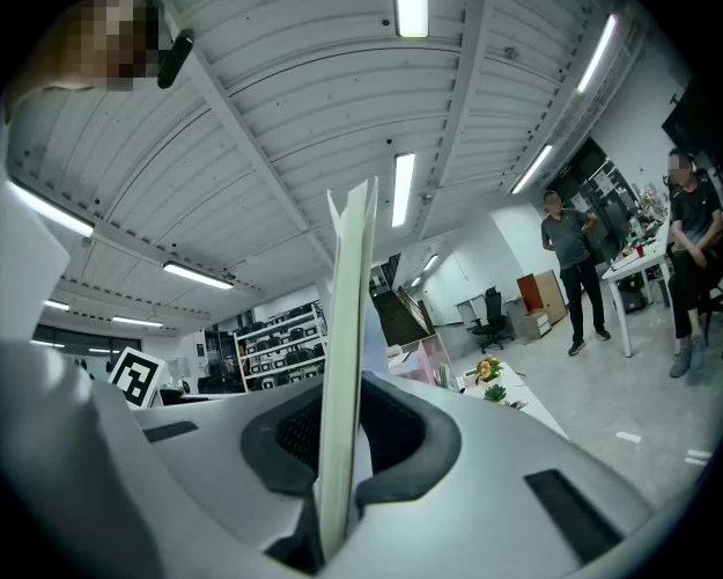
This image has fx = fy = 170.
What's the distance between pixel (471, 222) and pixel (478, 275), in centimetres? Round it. ~125 cm
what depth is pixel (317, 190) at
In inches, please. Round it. ~76 in
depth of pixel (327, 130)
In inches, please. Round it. ~50 in
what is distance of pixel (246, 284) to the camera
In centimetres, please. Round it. ~342 cm
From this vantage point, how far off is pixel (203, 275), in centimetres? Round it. ~196 cm
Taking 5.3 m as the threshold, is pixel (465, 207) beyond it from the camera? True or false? false
